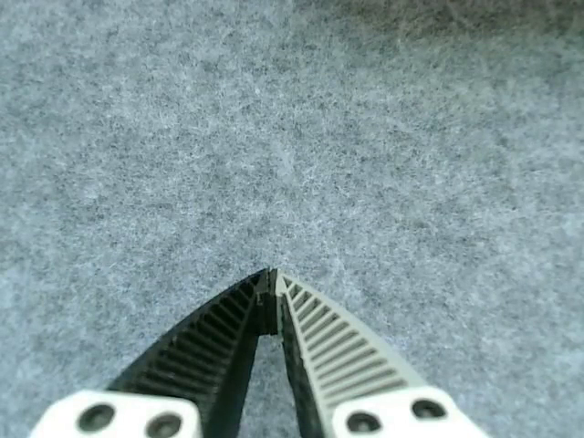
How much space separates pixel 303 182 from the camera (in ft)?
0.410

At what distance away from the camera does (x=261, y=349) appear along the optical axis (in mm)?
121

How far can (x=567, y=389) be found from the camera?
12.1 cm

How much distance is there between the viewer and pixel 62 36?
5.09 inches

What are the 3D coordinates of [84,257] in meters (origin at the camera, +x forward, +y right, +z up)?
(0.126, -0.061, -0.013)

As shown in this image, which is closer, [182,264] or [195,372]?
[195,372]

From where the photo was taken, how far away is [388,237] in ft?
0.406

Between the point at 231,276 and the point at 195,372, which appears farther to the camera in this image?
the point at 231,276

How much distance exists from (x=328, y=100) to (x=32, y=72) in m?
0.093

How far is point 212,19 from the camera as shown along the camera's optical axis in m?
0.127

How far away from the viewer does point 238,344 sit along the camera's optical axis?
9.6 centimetres

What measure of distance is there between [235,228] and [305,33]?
6.3 cm

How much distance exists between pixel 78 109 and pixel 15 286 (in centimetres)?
5.7

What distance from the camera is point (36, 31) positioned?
130mm

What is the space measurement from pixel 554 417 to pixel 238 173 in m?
0.118

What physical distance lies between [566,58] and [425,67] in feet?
0.139

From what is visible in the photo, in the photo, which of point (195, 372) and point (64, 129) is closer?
point (195, 372)

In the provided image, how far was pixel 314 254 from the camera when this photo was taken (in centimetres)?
12.4

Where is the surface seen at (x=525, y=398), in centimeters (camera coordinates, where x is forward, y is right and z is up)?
(12.1, 7.0, -5.4)

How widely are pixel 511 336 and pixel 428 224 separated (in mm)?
40

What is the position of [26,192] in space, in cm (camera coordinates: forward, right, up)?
(12.8, -8.0, 0.6)
